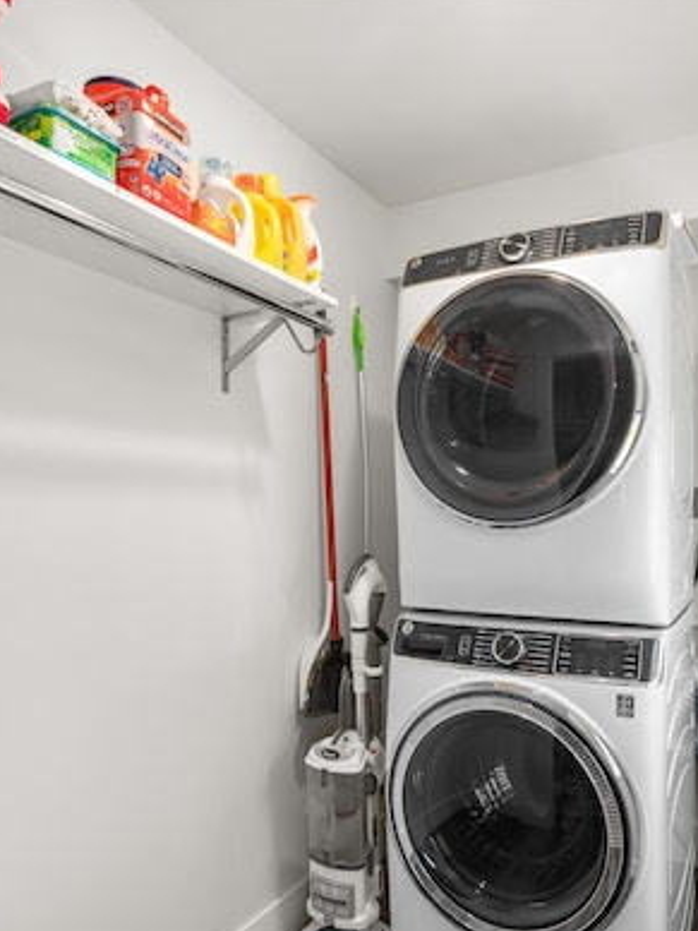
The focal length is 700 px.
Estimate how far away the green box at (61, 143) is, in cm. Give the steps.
Endpoints: (13, 115), (116, 171)
Real span ≈ 19.2 cm
Span in the image = √((116 - 13)² + (171 - 115)²) = 117 px
Depth = focal length · real span / span in the image = 700 · 19.2 / 117 = 114.9 cm
